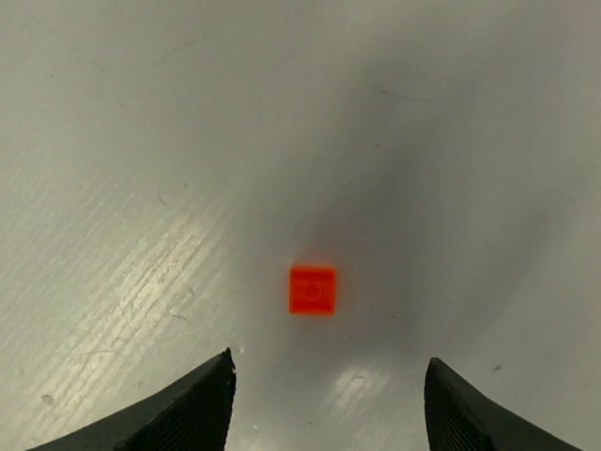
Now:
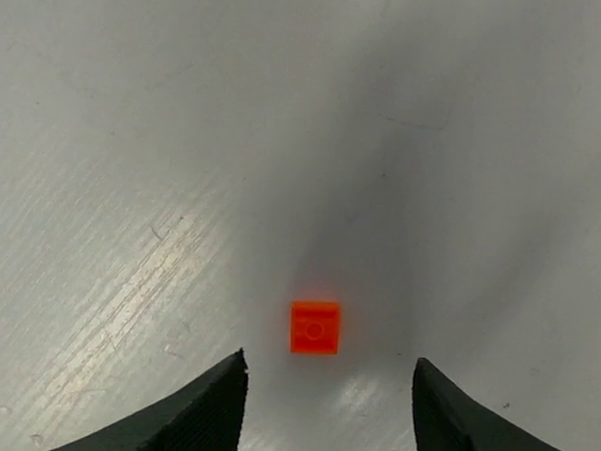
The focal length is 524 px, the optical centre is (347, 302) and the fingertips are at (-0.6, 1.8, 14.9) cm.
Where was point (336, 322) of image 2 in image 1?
[332, 284]
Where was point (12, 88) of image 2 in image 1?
[27, 62]
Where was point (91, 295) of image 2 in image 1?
[100, 259]
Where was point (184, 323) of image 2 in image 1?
[188, 286]
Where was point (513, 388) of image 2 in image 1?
[507, 356]
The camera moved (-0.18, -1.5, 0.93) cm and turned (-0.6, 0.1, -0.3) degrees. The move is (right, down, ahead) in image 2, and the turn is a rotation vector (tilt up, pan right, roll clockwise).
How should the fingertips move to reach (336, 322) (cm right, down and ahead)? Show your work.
Same point in image 1: (332, 284)
Lens distortion: small
Corrected for the turn = (332, 284) rotated by (0.6, -0.1, 0.3) degrees = (331, 278)
Disparity in y = 278 − 322 = -44 px
Pixels from centre = 278 − 302 = -24 px
Depth = (focal length × move down − pixels from centre × move ahead) ÷ disparity = (524 × (-1.5) − (-24) × 0.93) ÷ (-44) = (-786 − (-22.32)) ÷ (-44) = -763.68 ÷ (-44) = 17.4 cm
Right of the camera = (x − centre x) × depth ÷ focal length = (336 − 347) × 17.4 ÷ 524 = -0.4 cm
Down from the camera = (y − centre y) × depth ÷ focal length = (322 − 302) × 17.4 ÷ 524 = 0.7 cm
From the fingertips = (right, down, depth) − fingertips = (-0.4, 0.7, 17.4) − (-0.6, 1.8, 14.9) = (0.2, -1.1, 2.5) cm
Is that point where the fingertips would close? no
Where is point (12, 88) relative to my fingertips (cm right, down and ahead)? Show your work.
Same point in image 1: (27, 62)
Lens distortion: small
Corrected for the turn = (27, 62) rotated by (0.6, -0.1, 0.3) degrees = (25, 53)
Disparity in y = 53 − 88 = -35 px
Pixels from centre = 53 − 302 = -249 px
Depth = (focal length × move down − pixels from centre × move ahead) ÷ disparity = (524 × (-1.5) − (-249) × 0.93) ÷ (-35) = (-786 − (-231.57)) ÷ (-35) = -554.43 ÷ (-35) = 15.8 cm
Right of the camera ≈ -10.3 cm
Down from the camera ≈ -6.5 cm
From the fingertips = (right, down, depth) − fingertips = (-10.3, -6.5, 15.8) − (-0.6, 1.8, 14.9) = (-9.7, -8.3, 0.9) cm
Is that point where the fingertips would close? no
